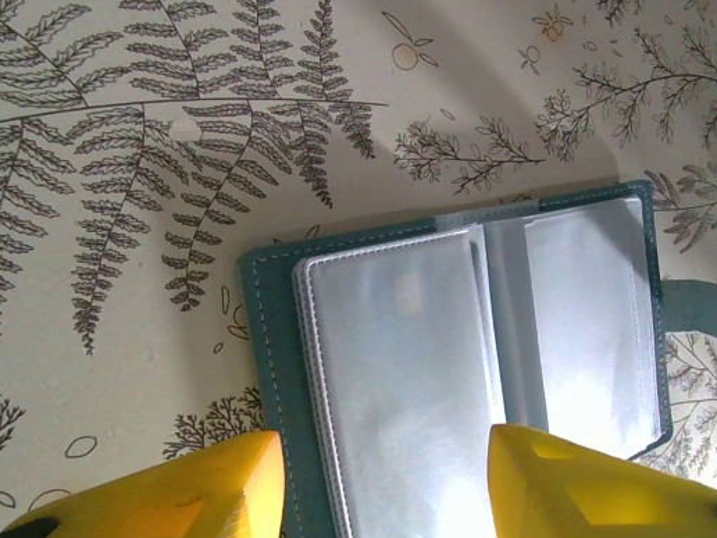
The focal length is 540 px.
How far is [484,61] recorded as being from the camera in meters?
0.170

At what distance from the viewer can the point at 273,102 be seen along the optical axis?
0.456ft

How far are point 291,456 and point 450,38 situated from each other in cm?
13.0

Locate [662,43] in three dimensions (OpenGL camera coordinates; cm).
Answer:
(12.3, 9.1, -21.2)

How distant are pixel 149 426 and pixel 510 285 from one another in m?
0.107

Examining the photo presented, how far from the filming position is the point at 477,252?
158 mm

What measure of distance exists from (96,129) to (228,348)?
0.059 meters

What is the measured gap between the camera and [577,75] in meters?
0.190

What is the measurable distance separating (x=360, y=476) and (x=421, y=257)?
6.0 centimetres

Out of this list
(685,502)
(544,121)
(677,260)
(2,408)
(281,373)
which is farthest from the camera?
(677,260)

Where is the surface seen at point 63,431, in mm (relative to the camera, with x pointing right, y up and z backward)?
(-64, -35, -119)

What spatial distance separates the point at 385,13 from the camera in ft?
0.504

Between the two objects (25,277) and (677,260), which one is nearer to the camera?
(25,277)

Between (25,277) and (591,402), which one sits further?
(591,402)

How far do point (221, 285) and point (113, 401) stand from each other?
35mm

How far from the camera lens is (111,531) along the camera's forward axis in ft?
0.215

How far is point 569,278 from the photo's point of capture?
0.578 ft

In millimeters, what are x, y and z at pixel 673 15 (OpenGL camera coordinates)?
(130, 104, -215)

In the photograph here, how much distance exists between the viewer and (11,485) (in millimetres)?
115

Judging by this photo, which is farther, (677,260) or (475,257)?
(677,260)

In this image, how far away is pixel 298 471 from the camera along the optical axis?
13.9 cm

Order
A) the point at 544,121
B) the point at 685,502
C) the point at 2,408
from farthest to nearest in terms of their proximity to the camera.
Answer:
the point at 544,121 > the point at 2,408 > the point at 685,502

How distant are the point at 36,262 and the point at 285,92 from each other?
7.1cm
